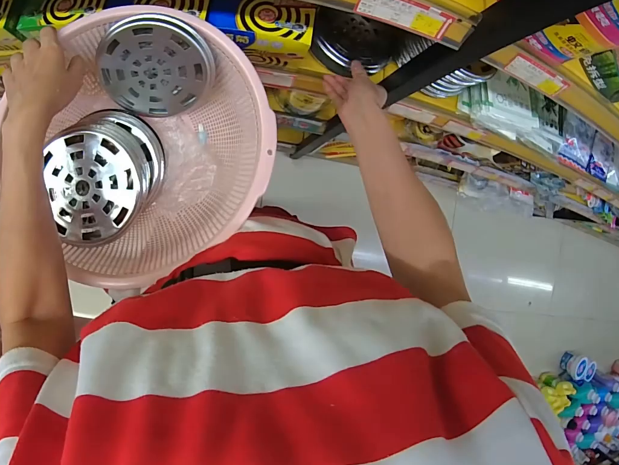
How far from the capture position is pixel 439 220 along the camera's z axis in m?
0.381

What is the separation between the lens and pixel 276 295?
10.59 inches

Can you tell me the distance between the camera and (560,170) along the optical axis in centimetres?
66.4

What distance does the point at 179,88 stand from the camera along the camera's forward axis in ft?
1.302

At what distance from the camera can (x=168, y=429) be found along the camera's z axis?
0.552ft

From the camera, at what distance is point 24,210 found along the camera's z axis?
24.2cm

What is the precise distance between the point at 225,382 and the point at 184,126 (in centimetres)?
35.6

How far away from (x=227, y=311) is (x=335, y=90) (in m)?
0.385

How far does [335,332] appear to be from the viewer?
0.231 meters

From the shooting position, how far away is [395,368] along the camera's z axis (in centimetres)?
20.4

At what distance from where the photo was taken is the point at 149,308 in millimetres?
250

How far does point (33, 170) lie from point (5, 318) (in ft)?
0.434

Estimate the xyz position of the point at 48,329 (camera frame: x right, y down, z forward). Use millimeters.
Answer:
(-217, 80, 249)

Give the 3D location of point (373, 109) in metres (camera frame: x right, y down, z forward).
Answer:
(0.081, -0.149, 0.432)

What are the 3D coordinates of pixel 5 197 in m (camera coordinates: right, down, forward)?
(-0.258, -0.037, 0.241)

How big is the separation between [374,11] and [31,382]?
42.2 cm

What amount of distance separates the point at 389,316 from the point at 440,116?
48.8 cm
